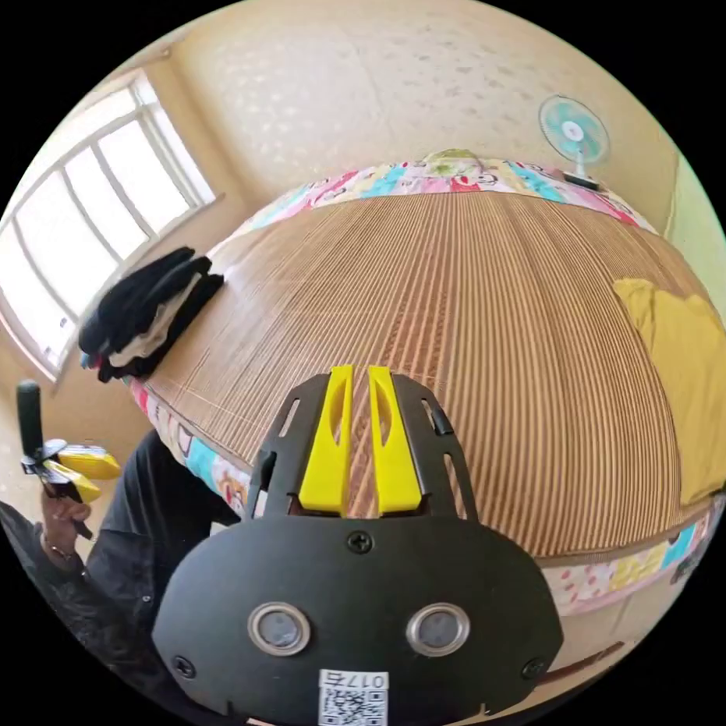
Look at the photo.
Q1. What's the depth of point x=175, y=397 in this frame in metres? Reply in plain English.
A1. Point x=175, y=397 is at a depth of 0.319 m.

Q2. Find the distance between point x=313, y=279 and the camera. Measure in metres. Reply in plain English.
A2. Measured from the camera, point x=313, y=279 is 0.396 m away.

Q3. Distance from point x=407, y=288 to point x=258, y=248 in metres? Reply in plain English.
A3. Straight-line distance, point x=258, y=248 to point x=407, y=288: 0.623 m.

Q4. What distance separates point x=258, y=248 from the camera in metres? Reply in plain English.
A4. Judging by eye, point x=258, y=248 is 0.655 m from the camera.

Q5. Is point x=260, y=302 at less than 0.75 m from the camera? Yes or no?
A5. Yes

